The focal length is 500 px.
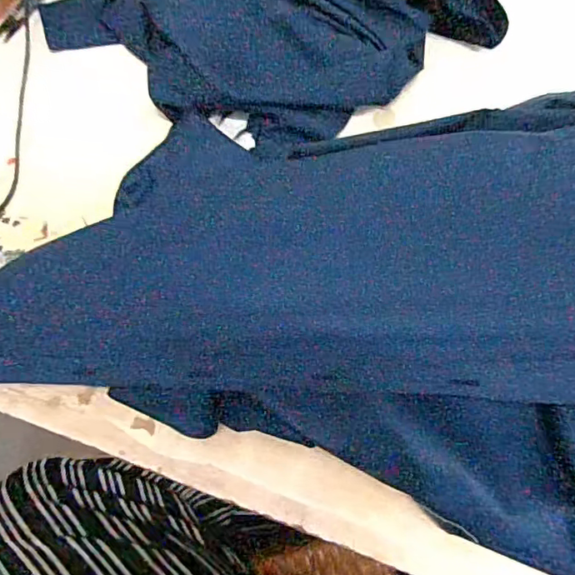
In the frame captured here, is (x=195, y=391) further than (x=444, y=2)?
No

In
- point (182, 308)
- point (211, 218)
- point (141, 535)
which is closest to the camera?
point (182, 308)

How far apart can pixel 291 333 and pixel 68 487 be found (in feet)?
1.218

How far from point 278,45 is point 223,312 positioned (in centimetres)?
29.0

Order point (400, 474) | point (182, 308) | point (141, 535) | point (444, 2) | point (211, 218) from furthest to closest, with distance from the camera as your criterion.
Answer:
point (141, 535), point (444, 2), point (211, 218), point (182, 308), point (400, 474)

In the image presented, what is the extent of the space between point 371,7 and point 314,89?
0.104 metres

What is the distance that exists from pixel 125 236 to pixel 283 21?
0.275 m

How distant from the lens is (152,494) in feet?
2.032

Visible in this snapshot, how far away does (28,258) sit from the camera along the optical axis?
16.49 inches

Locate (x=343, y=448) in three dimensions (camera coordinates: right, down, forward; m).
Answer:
(0.041, 0.114, 0.353)

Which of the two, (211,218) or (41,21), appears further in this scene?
(41,21)

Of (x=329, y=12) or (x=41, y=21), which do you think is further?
(x=41, y=21)

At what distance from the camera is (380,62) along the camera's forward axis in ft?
1.625

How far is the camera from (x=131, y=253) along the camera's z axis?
16.30 inches

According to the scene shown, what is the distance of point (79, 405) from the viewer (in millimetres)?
398

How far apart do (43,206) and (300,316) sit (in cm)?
26.4

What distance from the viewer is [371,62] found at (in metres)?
0.496

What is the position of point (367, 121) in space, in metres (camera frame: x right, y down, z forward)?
(0.081, -0.163, 0.489)

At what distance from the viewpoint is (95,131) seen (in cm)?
51.0

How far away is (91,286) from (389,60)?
352mm

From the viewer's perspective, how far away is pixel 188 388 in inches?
14.29

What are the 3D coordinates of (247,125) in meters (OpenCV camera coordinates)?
(-0.036, -0.155, 0.488)

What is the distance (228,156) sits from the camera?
1.529ft
